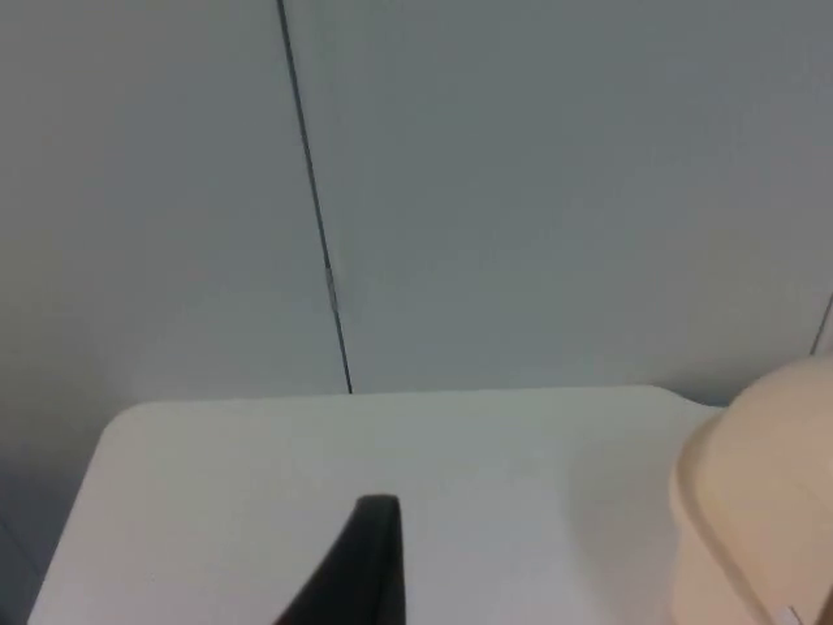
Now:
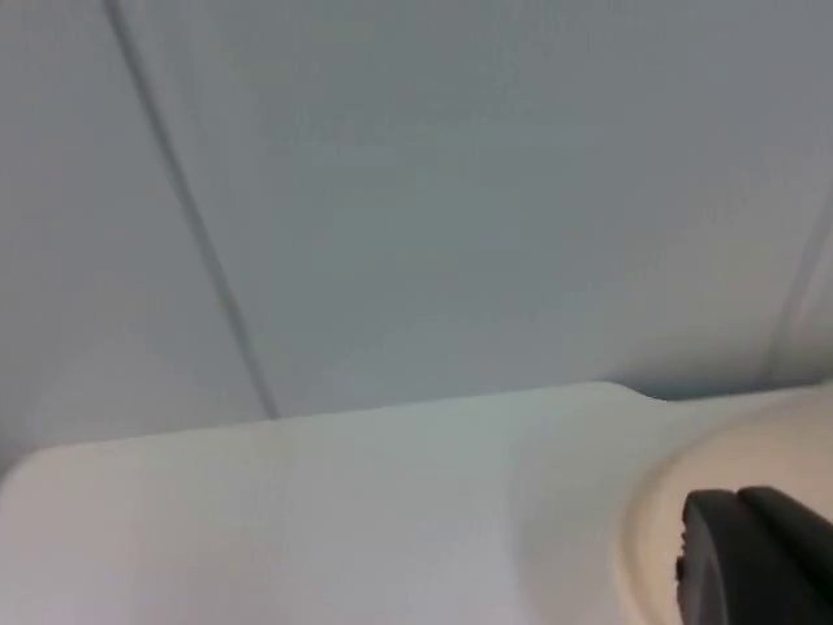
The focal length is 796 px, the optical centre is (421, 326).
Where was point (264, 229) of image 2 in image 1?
[382, 207]
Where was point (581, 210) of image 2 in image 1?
[651, 217]
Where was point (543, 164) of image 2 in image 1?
[624, 171]
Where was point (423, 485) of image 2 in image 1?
[486, 457]
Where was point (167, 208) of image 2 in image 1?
[306, 179]
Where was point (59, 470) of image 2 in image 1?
[159, 419]
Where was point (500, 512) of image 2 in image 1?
[555, 485]
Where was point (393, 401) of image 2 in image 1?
[461, 388]
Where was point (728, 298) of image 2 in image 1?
[771, 317]
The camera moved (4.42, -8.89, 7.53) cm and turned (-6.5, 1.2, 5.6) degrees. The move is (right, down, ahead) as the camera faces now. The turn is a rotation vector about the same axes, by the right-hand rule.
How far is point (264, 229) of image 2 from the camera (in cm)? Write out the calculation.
Match in image 1: (382, 207)
Lens distortion: small
Corrected for the turn = (382, 207) rotated by (6.5, -1.2, -5.6) degrees = (348, 118)
Shift in y = 118 - 229 = -111 px
Pixels from centre = 118 - 326 = -208 px
Depth = (focal length × move down - pixels from centre × move ahead) / shift = (796 × (-8.89) - (-208) × 7.53) / (-111) = (-7076.44 - (-1566.24)) / (-111) = -5510.2 / (-111) = 49.6 cm
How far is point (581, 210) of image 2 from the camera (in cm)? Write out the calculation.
Match in image 1: (651, 217)
Lens distortion: small
Corrected for the turn = (651, 217) rotated by (6.5, -1.2, -5.6) degrees = (622, 102)
Shift in y = 102 - 210 = -108 px
Pixels from centre = 102 - 326 = -224 px
Depth = (focal length × move down - pixels from centre × move ahead) / shift = (796 × (-8.89) - (-224) × 7.53) / (-108) = (-7076.44 - (-1686.72)) / (-108) = -5389.72 / (-108) = 49.9 cm
